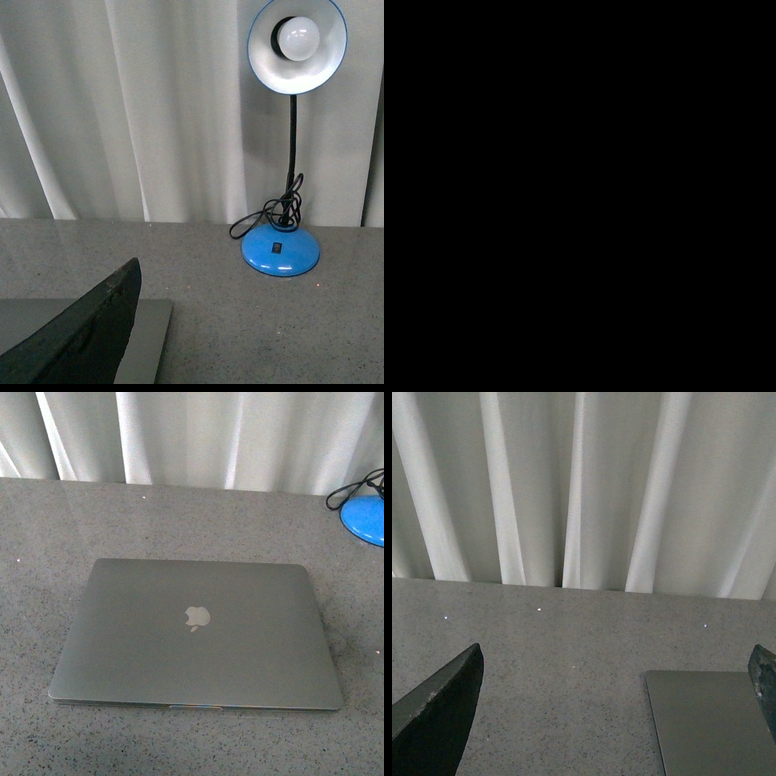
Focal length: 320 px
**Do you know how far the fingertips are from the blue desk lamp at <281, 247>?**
Around 44.0 cm.

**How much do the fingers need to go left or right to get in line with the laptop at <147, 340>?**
12.6 cm to the left.

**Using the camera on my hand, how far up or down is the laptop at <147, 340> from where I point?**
29.1 cm down.

